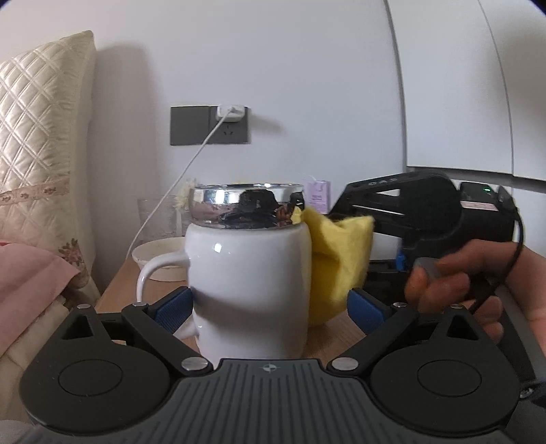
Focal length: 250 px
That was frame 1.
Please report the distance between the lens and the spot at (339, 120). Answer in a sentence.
The camera depth at the spot at (339, 120) is 23.2 in.
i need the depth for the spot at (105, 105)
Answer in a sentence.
The spot at (105, 105) appears at a camera distance of 16.8 in.
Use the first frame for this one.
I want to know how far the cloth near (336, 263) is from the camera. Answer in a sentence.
The range from the camera to the cloth near (336, 263) is 6.5 in.
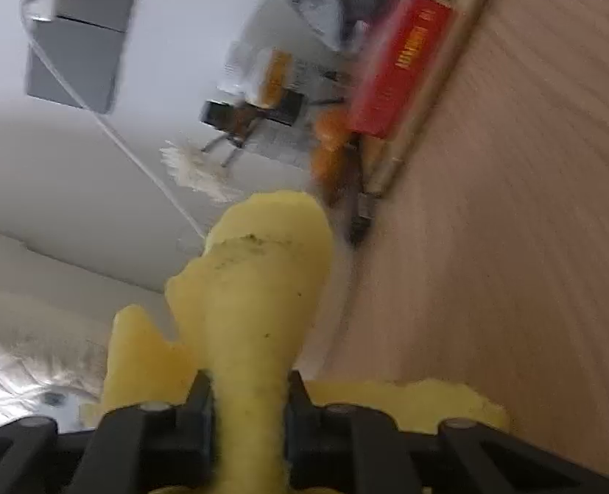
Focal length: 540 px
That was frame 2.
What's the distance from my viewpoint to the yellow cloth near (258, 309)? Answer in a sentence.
From the lens, the yellow cloth near (258, 309) is about 4.8 in away.
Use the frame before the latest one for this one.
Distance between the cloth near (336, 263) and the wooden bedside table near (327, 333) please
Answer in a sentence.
Measured in 3D, the distance from the cloth near (336, 263) to the wooden bedside table near (327, 333) is 3.2 in.
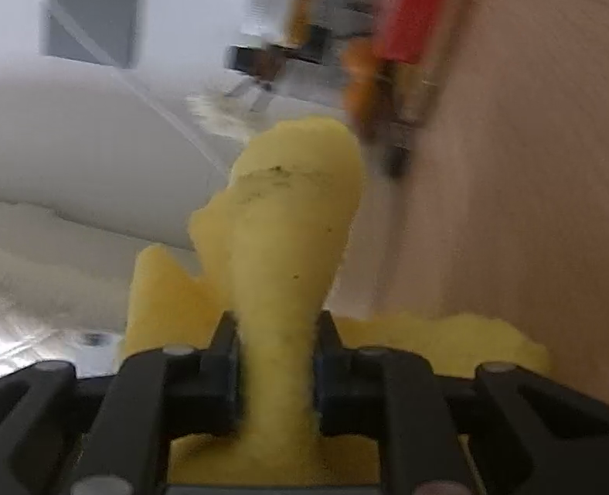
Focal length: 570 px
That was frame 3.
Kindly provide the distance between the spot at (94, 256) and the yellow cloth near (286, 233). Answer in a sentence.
As the crow flies, the spot at (94, 256) to the yellow cloth near (286, 233) is 19.0 in.
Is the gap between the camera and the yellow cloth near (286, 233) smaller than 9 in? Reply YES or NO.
YES
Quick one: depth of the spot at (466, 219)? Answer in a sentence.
Seen from the camera, the spot at (466, 219) lies at a depth of 8.6 in.
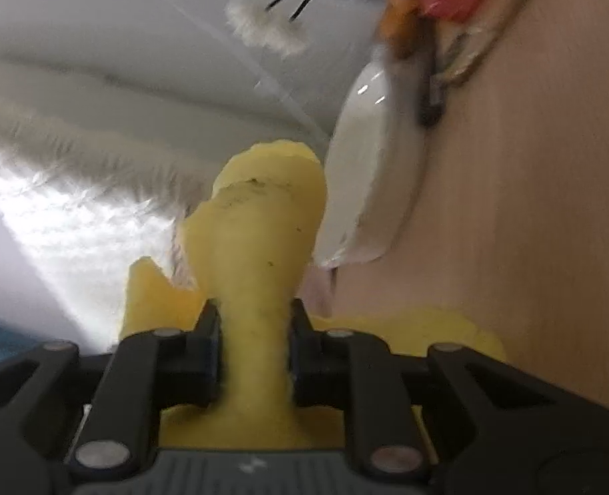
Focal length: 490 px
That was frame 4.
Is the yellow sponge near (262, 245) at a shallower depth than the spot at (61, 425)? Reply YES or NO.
NO
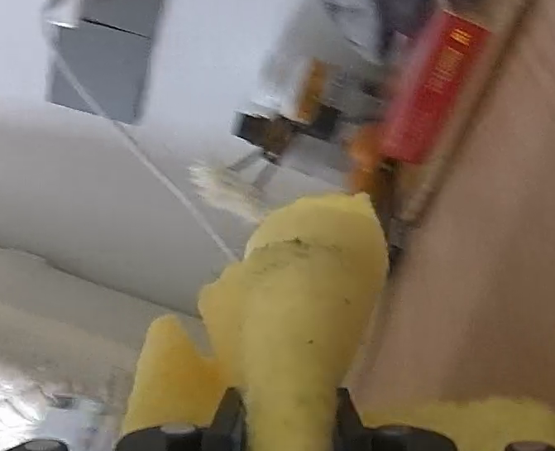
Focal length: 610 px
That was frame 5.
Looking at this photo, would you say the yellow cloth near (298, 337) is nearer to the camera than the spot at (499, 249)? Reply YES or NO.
YES
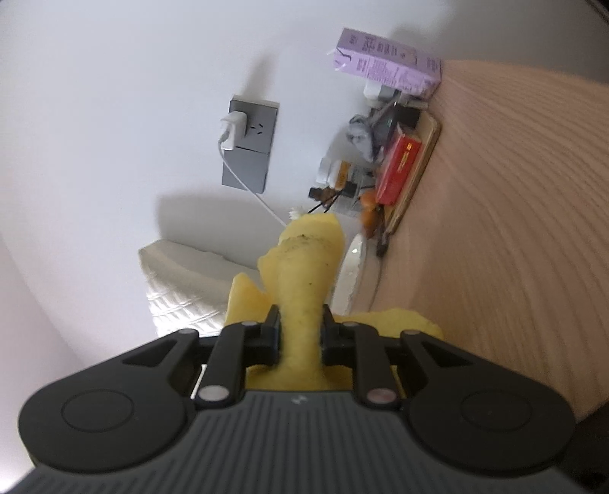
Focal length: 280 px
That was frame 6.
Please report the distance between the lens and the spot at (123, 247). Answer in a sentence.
As far as I can tell, the spot at (123, 247) is 29.1 in from the camera.
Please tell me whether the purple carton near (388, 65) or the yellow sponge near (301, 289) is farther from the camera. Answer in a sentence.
For the purple carton near (388, 65) versus the yellow sponge near (301, 289), the deeper object is the purple carton.
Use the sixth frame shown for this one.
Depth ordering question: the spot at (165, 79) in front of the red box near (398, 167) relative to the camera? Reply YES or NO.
NO
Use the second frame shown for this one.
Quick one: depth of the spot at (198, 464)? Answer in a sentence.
The range from the camera to the spot at (198, 464) is 3.3 in.
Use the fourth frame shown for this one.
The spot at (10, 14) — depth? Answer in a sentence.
The spot at (10, 14) has a depth from the camera of 17.6 in.
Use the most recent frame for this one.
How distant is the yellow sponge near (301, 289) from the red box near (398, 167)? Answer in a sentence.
A straight line from the red box near (398, 167) to the yellow sponge near (301, 289) would be 8.5 in long.
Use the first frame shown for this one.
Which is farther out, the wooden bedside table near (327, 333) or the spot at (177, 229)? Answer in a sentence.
Between the wooden bedside table near (327, 333) and the spot at (177, 229), the one lying at greater depth is the spot at (177, 229).
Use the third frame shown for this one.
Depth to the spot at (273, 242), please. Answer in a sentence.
Relative to the camera, the spot at (273, 242) sits at a depth of 4.9 in.
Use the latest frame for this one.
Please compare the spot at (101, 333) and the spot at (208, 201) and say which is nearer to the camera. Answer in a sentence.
The spot at (101, 333) and the spot at (208, 201) differ in depth, and the closer of them is the spot at (208, 201).
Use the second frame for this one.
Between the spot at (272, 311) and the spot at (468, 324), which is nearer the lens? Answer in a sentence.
Measured from the camera, the closer of the spot at (468, 324) and the spot at (272, 311) is the spot at (272, 311).
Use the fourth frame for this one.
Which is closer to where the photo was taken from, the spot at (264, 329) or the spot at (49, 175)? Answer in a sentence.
Depth-wise, of the spot at (264, 329) and the spot at (49, 175), the nearer is the spot at (264, 329).
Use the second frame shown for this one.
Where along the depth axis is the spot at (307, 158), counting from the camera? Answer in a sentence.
The camera sees the spot at (307, 158) at a depth of 18.0 in.
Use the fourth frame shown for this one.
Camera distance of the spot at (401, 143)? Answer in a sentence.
From where the picture was taken, the spot at (401, 143) is about 10.2 in away.
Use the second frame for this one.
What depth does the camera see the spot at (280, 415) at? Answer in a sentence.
The camera sees the spot at (280, 415) at a depth of 4.0 in.
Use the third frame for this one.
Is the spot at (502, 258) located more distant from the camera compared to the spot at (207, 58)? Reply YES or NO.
NO
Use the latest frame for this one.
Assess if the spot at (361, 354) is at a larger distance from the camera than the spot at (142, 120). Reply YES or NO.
NO
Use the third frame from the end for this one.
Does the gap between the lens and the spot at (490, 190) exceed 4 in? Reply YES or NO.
YES
